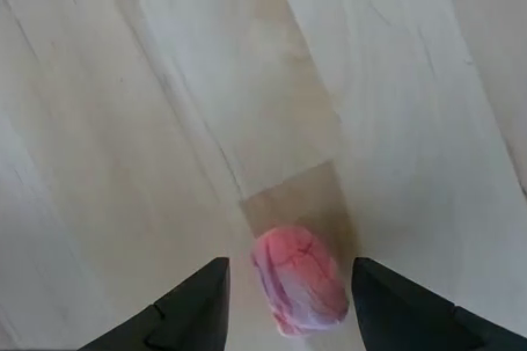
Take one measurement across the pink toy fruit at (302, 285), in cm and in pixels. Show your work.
Actual size ≈ 3.0 cm
Opposite edges: (281, 226), (319, 330)
Size in the image = √((319 - 281)² + (330 - 226)²) = 111 px
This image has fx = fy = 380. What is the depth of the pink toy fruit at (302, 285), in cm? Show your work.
Distance from the camera = focal length · actual size / size in the image = 380 · 3.0 / 111 = 10.3 cm
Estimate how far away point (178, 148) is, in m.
0.113
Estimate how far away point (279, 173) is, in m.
0.115
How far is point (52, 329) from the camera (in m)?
0.119
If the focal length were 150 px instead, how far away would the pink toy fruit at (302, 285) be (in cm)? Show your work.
Distance from the camera = focal length · actual size / size in the image = 150 · 3.0 / 111 = 4.1 cm
